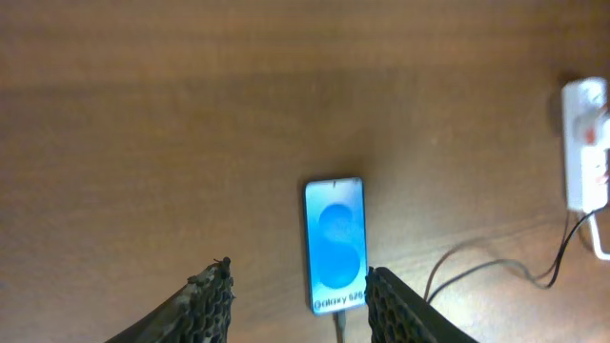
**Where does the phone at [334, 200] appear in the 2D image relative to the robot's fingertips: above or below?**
Above

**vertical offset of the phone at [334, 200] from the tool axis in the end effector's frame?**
11.6 cm down

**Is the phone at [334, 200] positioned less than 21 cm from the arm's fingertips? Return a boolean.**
False

